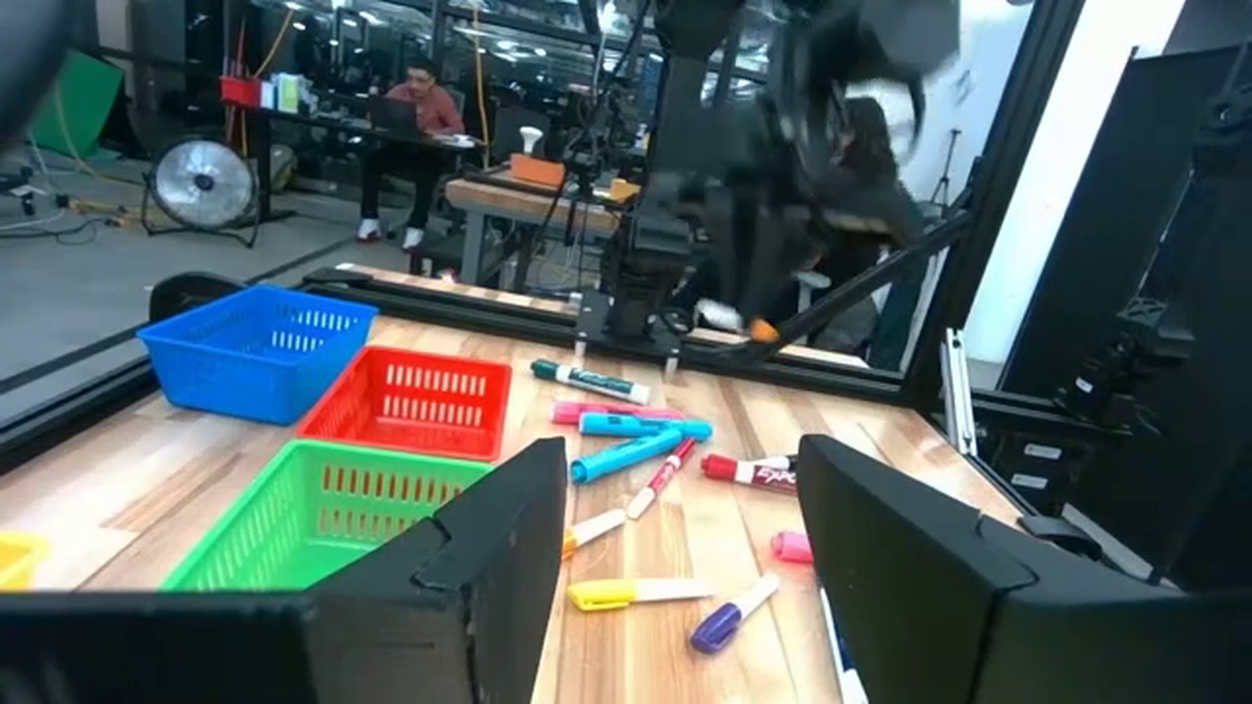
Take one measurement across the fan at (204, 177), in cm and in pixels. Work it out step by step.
Actual size ≈ 49.3 cm
Edges: (198, 231), (208, 142)
Size in the image = sqrt((208 - 198)^2 + (231 - 142)^2) = 90 px
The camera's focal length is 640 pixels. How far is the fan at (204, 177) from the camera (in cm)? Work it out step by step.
Depth = focal length * actual size / size in the image = 640 * 49.3 / 90 = 350.6 cm
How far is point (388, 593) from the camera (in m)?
0.058
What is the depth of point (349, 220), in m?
4.305
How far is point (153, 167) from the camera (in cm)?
331.6
